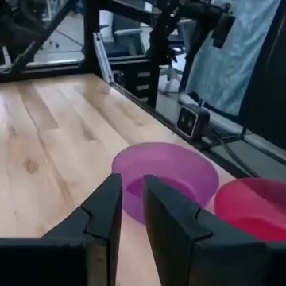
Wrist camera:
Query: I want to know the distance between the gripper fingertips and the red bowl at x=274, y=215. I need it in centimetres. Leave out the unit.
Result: 24.7
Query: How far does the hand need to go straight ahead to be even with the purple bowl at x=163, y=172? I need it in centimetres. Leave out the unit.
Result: 22.1
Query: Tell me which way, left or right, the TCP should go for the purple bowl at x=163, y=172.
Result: right
